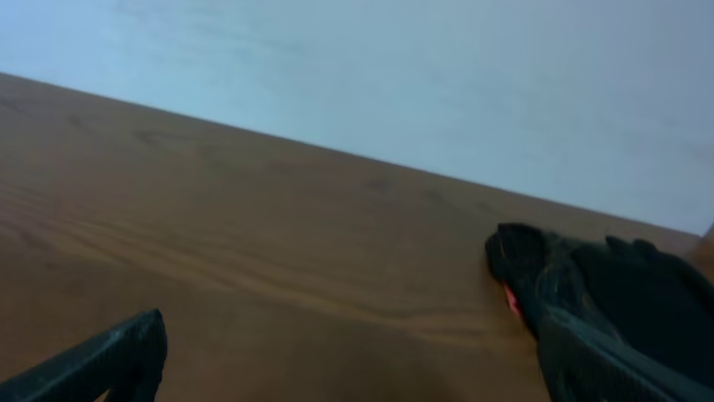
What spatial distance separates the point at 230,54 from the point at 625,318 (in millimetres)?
581

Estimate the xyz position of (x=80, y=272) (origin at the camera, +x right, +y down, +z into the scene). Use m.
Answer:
(-0.226, 0.059, 0.302)

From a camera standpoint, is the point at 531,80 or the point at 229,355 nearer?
the point at 229,355

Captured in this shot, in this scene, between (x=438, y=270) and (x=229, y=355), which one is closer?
(x=229, y=355)

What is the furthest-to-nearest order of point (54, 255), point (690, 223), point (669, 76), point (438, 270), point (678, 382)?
1. point (690, 223)
2. point (669, 76)
3. point (438, 270)
4. point (54, 255)
5. point (678, 382)

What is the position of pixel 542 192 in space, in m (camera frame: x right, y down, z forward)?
(0.299, -0.014, 0.613)

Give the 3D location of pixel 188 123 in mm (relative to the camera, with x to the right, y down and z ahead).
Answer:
(-267, -123, 595)

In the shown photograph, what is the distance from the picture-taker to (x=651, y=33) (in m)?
0.495

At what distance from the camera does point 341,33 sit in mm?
533

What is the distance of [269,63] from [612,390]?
1.893 feet

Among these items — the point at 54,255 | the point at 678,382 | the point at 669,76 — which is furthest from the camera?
the point at 669,76

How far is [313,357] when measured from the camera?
0.283 meters

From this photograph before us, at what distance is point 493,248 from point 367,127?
0.892ft

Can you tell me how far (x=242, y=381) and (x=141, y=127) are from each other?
1.448 ft

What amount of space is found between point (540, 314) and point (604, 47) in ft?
1.259

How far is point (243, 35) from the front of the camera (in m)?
0.549

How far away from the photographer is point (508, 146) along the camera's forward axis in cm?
58.4

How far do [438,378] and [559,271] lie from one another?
0.168 m

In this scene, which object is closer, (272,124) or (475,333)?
(475,333)

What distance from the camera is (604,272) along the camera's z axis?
0.374 metres

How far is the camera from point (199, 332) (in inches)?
11.00

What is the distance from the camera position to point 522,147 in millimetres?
583

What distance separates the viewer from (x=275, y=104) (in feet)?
1.946
